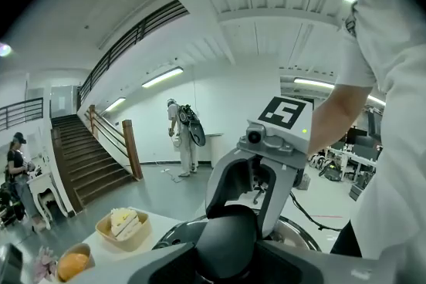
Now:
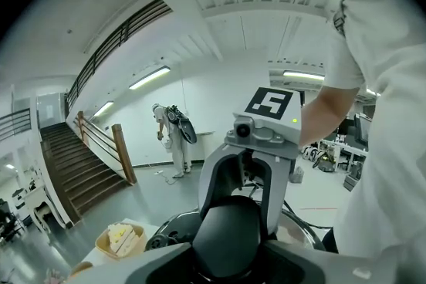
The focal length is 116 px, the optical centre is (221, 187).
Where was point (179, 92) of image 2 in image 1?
[191, 93]
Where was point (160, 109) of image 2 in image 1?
[174, 107]
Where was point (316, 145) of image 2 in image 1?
[323, 153]
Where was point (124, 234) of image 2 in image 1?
[127, 219]
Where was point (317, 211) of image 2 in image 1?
[322, 219]
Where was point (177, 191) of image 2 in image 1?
[182, 190]
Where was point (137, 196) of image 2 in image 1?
[142, 192]
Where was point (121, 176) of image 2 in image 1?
[128, 171]
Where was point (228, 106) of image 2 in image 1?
[238, 110]
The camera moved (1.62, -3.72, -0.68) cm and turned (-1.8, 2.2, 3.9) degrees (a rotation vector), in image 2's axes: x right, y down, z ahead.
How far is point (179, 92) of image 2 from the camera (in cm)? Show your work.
In image 1: (191, 93)
Lens distortion: too large to triangulate
Depth by eye ≈ 227.5 cm
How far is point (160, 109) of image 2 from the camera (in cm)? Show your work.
In image 1: (174, 107)
Lens distortion: too large to triangulate
Depth by eye ≈ 165.9 cm
